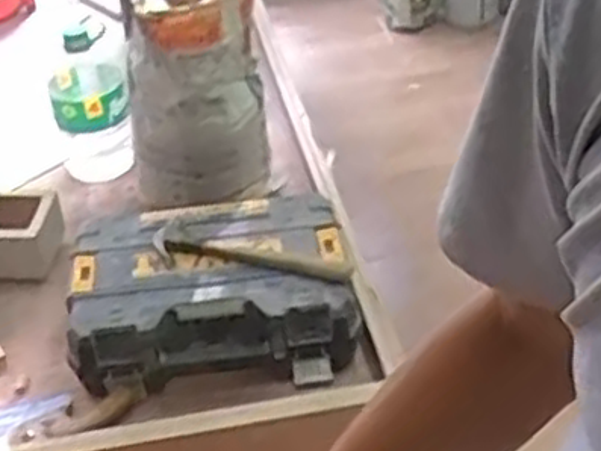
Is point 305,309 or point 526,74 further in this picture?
point 305,309

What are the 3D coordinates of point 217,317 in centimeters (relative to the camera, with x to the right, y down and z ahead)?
(-11.7, 12.9, 135.7)

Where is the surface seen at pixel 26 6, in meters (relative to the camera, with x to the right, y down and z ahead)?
(-0.552, -0.441, 1.910)

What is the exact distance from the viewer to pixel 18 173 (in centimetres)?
225.7

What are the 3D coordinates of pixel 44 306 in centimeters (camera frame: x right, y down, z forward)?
(-39.8, 12.6, 148.2)

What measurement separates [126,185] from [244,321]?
18.06 inches

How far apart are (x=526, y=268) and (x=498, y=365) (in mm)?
120

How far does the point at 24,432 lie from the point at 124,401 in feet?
0.457

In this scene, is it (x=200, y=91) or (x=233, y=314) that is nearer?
(x=233, y=314)

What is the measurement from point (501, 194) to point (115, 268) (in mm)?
1079

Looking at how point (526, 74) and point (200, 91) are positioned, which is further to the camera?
point (200, 91)

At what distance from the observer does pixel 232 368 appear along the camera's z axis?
4.388 ft

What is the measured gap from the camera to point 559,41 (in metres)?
0.311

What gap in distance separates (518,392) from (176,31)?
38.90 inches

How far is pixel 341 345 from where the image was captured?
1.373 m

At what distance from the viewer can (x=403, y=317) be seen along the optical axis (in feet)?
6.851

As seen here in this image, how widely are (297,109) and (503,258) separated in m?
1.479

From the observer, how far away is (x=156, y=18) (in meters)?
1.381

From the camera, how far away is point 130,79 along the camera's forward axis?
5.197 ft

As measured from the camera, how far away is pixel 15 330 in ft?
4.723

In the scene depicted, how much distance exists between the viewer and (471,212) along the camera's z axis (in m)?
0.424

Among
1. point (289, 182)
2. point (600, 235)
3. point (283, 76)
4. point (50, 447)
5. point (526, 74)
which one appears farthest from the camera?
point (283, 76)

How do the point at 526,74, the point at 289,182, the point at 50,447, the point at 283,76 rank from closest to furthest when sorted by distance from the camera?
the point at 526,74, the point at 50,447, the point at 289,182, the point at 283,76
